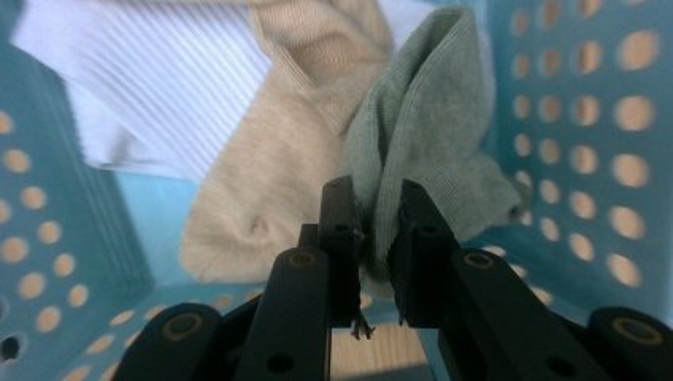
(1) Is the beige sock at [270, 183] in front of the point at [345, 364], as seen from the camera? Write 1 for yes and 0 for no.
Solution: 1
(2) Give me the depth of the white striped cloth at [159, 88].
Solution: About 12.7 centimeters
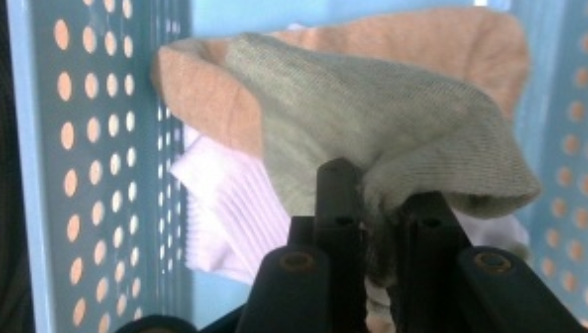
(3) Is the point at [347, 244] in front of the point at [210, 54], as seen from the camera? Write 1 for yes and 0 for no.
Solution: 1
(4) Give me the depth of the point at [173, 169].
Solution: About 18.7 centimeters
